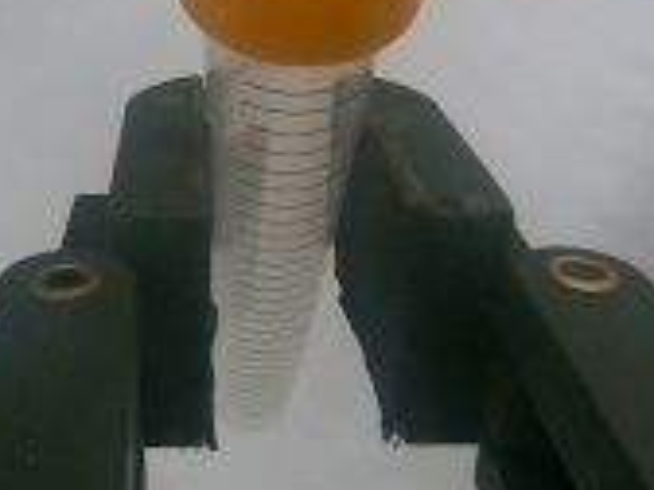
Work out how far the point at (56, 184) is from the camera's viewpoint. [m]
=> The depth is 0.253 meters.
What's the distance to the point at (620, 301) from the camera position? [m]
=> 0.074 meters.
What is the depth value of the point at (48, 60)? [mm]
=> Somewhere near 286 millimeters.
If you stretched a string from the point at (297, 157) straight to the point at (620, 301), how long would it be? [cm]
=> Straight line: 3.0 centimeters.
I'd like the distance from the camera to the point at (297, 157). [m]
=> Approximately 0.080 meters.
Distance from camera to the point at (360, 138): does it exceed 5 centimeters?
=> yep
